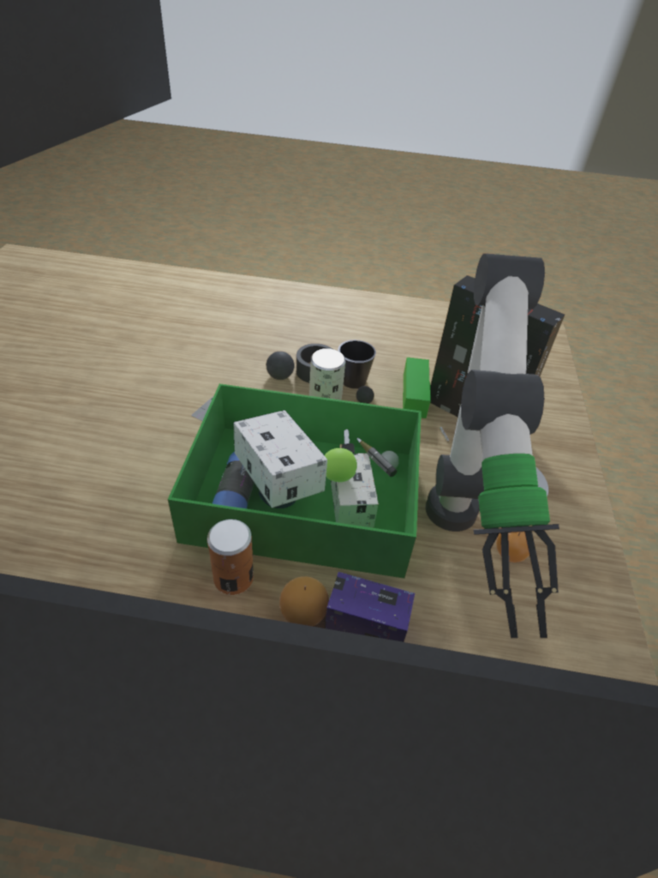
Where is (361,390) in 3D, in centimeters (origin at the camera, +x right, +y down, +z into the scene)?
(7.1, -10.7, 127.0)

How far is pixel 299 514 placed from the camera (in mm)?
1058

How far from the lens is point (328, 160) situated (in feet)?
15.15

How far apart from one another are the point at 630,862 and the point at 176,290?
154.0cm

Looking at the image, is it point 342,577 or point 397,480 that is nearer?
point 342,577

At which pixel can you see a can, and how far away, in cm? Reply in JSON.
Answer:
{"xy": [326, 374], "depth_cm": 121.1}

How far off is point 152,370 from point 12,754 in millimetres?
791

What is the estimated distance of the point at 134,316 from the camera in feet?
4.88

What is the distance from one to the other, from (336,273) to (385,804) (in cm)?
291.5

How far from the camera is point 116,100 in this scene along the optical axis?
4.92 meters

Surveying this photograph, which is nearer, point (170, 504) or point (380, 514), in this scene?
point (170, 504)

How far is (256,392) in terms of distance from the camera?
44.38 inches

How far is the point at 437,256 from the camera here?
3.54 meters

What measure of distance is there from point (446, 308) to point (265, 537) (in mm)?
953

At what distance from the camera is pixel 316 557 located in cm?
97.2

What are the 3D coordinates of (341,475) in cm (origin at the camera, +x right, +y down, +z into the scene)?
(2.1, 6.2, 98.2)

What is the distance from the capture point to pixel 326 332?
1.49m

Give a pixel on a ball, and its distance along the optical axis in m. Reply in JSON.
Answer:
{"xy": [365, 394], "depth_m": 1.265}

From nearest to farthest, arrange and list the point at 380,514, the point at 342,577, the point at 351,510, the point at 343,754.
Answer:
1. the point at 343,754
2. the point at 342,577
3. the point at 351,510
4. the point at 380,514
